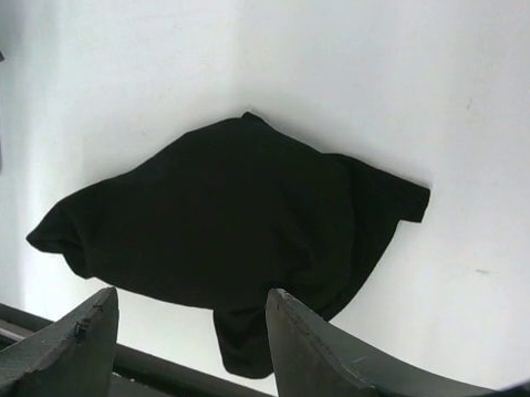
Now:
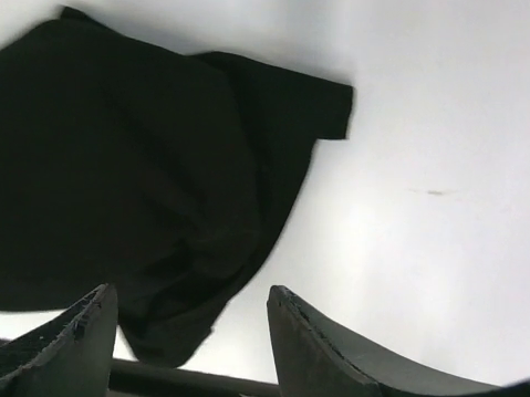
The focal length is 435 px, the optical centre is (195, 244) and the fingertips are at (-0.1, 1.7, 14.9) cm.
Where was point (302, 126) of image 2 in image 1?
[391, 209]
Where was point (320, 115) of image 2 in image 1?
[405, 204]
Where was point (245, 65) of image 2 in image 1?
[360, 165]
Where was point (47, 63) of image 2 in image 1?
[231, 141]
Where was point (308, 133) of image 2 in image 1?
[395, 214]
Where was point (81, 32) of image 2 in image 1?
[256, 128]
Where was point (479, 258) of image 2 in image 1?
[512, 326]
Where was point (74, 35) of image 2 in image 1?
[251, 129]
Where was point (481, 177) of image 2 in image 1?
[516, 265]
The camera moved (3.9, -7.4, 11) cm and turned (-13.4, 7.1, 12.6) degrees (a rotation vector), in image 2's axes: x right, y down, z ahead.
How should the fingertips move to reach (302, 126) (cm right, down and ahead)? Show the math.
In image 1: (391, 209)
Lens distortion: small
Without the rotation = (391, 209) rotated by (13.4, -7.1, -12.6) degrees = (315, 70)
Parallax in y = 70 - 126 = -56 px
Pixels from centre = 70 - 244 = -174 px
Depth = (focal length × move down - pixels from centre × move ahead) / parallax = (435 × (-7.4) - (-174) × 11) / (-56) = (-3219 - (-1914)) / (-56) = -1305 / (-56) = 23.3 cm
Right of the camera = (x - centre x) × depth / focal length = (302 - 195) × 23.3 / 435 = 5.7 cm
Down from the camera = (y - centre y) × depth / focal length = (126 - 244) × 23.3 / 435 = -6.3 cm
From the fingertips = (right, down, depth) - fingertips = (5.7, -6.3, 23.3) - (-0.1, 1.7, 14.9) = (5.8, -8.0, 8.4) cm
Is that point where the fingertips would close? no
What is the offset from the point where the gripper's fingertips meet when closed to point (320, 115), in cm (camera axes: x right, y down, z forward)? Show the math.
In image 1: (405, 204)
Lens distortion: small
Without the rotation = (405, 204) rotated by (13.4, -7.1, -12.6) degrees = (328, 62)
Parallax in y = 62 - 115 = -53 px
Pixels from centre = 62 - 244 = -182 px
Depth = (focal length × move down - pixels from centre × move ahead) / parallax = (435 × (-7.4) - (-182) × 11) / (-53) = (-3219 - (-2002)) / (-53) = -1217 / (-53) = 23.0 cm
Right of the camera = (x - centre x) × depth / focal length = (320 - 195) × 23.0 / 435 = 6.6 cm
Down from the camera = (y - centre y) × depth / focal length = (115 - 244) × 23.0 / 435 = -6.8 cm
From the fingertips = (right, down, depth) - fingertips = (6.6, -6.8, 23.0) - (-0.1, 1.7, 14.9) = (6.7, -8.5, 8.1) cm
Is that point where the fingertips would close? no
